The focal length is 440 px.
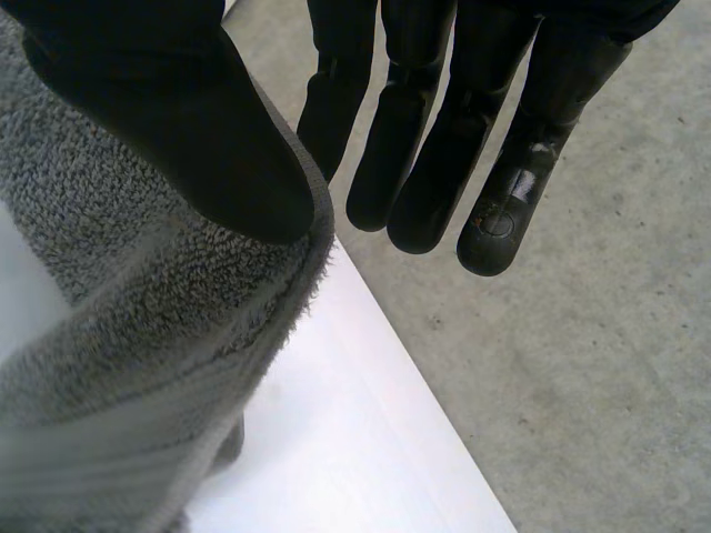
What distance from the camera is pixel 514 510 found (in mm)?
689

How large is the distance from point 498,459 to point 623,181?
18.20 inches

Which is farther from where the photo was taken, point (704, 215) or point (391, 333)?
point (391, 333)

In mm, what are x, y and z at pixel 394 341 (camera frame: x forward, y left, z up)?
(752, -74, -135)

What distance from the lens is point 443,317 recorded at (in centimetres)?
73.5

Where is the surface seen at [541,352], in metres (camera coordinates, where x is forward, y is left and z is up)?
(0.663, -0.289, -0.136)

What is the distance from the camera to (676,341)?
1.904ft

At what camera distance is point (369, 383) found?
2.000ft

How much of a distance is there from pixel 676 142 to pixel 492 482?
22.33 inches

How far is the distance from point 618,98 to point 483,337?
1.298 feet

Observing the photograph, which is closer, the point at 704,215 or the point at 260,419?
the point at 260,419

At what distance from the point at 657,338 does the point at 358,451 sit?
1.419ft

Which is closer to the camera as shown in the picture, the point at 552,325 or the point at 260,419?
the point at 260,419

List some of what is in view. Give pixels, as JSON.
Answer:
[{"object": "towel", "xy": [123, 334]}]

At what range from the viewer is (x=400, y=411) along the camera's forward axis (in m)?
0.631

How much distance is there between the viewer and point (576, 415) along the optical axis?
643 mm

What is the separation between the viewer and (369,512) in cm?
46.6

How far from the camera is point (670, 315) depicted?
582 mm
